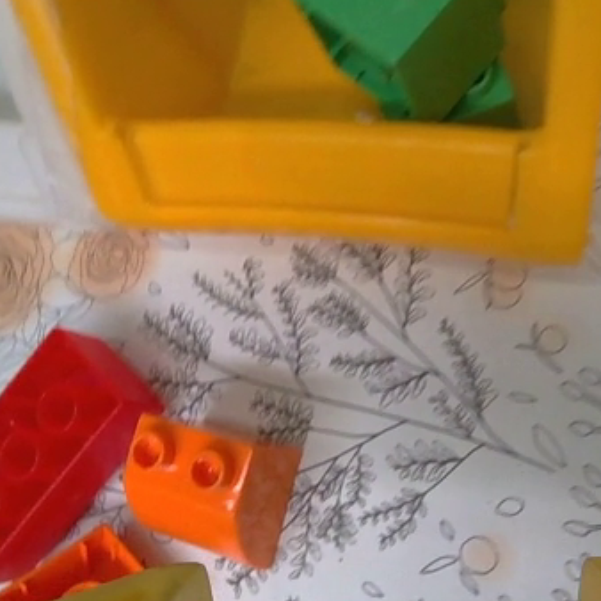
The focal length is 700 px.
**Question:** Approaching the green brick at pixel (x=404, y=4) to sweep it apart from the orange lego at pixel (x=210, y=489): come at it from the right or left, in camera terms?
**Answer:** left

**Question:** If the items were numbered upward starting from the bottom of the picture, which of the orange lego at pixel (x=210, y=489) or the green brick at pixel (x=404, y=4) gets the larger number?
**Answer:** the green brick

**Question:** Rotate this image 180 degrees: would the green brick at pixel (x=404, y=4) then appear higher than the orange lego at pixel (x=210, y=489)?
**Answer:** no

**Question:** With left and right reversed by mistake, which of the orange lego at pixel (x=210, y=489) or the green brick at pixel (x=404, y=4) would be picked as 'the one on the left'?
**Answer:** the green brick

